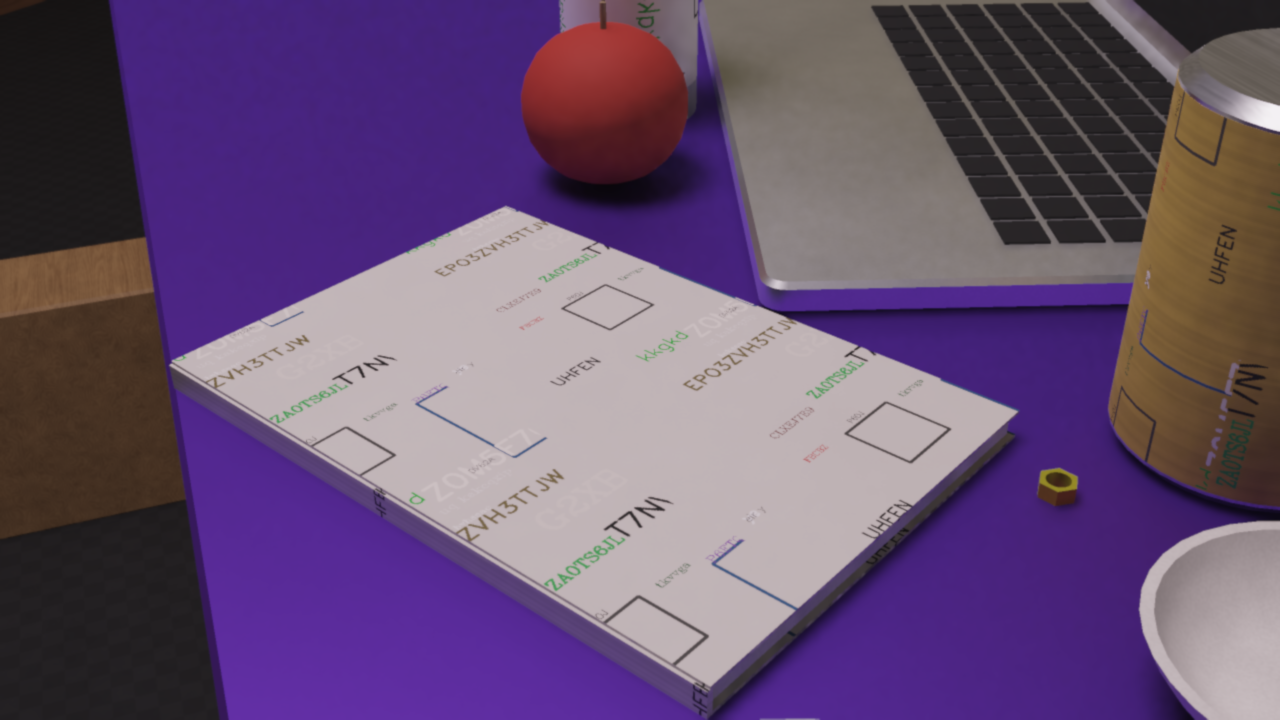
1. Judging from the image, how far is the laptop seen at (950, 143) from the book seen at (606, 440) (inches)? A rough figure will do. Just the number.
9
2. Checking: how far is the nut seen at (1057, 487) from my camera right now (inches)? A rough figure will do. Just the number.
14
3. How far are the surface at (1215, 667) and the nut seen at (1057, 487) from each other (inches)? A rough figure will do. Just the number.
3
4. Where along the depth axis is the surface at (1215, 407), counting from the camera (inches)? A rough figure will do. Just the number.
14
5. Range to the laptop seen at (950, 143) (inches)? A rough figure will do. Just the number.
21
